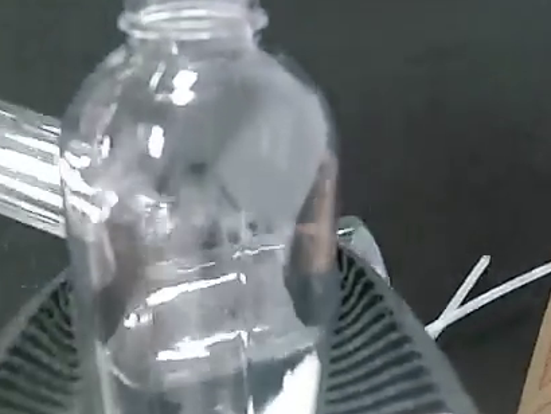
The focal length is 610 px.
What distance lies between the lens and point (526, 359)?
0.23 m

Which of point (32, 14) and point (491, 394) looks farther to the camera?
point (32, 14)

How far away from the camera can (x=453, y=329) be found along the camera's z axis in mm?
232

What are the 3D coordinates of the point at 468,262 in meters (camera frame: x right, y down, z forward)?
(0.075, 0.021, 0.244)

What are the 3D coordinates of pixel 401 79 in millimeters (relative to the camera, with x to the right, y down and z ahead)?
(58, -59, 283)

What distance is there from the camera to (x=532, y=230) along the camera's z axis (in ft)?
0.82

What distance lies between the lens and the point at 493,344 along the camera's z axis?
0.753ft

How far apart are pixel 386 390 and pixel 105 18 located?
0.25 meters

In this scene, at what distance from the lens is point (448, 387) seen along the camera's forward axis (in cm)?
11.6

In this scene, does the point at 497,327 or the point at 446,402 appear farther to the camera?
the point at 497,327

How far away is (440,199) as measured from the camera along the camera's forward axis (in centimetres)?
25.5

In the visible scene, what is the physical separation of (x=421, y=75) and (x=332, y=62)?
0.04 m

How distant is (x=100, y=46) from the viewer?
0.29 meters

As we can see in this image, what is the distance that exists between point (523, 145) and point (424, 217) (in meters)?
0.06

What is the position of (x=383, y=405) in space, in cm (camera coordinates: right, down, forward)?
(2.0, 3.7, 11.7)

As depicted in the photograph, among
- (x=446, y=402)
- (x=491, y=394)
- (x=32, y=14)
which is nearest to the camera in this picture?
(x=446, y=402)

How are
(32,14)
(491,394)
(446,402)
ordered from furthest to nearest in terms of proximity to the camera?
(32,14) > (491,394) > (446,402)

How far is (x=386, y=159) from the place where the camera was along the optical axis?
26.3cm

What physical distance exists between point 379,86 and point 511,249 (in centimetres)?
9.1

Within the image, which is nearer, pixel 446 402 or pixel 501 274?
pixel 446 402

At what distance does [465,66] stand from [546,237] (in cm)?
8.9

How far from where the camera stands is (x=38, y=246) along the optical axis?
9.47 inches
